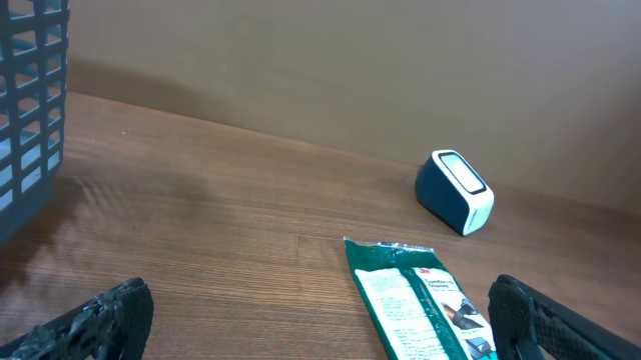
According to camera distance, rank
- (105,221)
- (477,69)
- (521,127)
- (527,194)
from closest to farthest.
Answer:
(105,221)
(477,69)
(521,127)
(527,194)

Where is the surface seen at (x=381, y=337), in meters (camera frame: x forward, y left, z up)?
(0.297, -0.055, -0.144)

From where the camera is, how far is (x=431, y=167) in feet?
1.69

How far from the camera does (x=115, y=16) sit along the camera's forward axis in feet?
1.62

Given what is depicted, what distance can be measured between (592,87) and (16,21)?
872 mm

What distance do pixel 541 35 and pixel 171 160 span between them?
0.67 m

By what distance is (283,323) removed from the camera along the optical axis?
11.08 inches

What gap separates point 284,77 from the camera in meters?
0.58

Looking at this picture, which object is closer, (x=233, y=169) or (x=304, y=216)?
(x=304, y=216)

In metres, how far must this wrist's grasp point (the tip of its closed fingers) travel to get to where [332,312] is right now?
0.23

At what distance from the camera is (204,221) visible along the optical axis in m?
0.36

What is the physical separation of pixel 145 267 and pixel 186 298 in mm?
51

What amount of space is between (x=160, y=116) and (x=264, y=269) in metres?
0.38

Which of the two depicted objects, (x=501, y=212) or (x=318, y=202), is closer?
(x=318, y=202)

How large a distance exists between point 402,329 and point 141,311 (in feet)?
0.86

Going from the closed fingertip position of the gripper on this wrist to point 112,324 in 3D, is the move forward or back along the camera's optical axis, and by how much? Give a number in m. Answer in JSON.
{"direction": "back", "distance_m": 0.021}

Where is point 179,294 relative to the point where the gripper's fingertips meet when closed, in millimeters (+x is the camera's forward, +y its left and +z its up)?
(181, 120, -64)

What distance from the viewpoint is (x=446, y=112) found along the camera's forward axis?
64.9cm

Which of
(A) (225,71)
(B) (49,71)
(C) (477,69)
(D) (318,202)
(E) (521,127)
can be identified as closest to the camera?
(B) (49,71)

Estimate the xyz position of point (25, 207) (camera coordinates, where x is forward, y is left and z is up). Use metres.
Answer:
(0.280, 0.258, -0.024)

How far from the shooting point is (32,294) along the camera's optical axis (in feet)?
0.79

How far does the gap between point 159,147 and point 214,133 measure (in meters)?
0.11

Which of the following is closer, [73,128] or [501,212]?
[73,128]

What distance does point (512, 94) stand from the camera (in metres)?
0.64

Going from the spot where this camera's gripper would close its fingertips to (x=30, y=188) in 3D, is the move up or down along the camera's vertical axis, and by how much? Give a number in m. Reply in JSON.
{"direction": "up", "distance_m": 0.027}

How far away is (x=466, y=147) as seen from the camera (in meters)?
0.70

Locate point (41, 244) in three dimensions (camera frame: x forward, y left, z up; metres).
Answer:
(0.279, 0.243, -0.056)
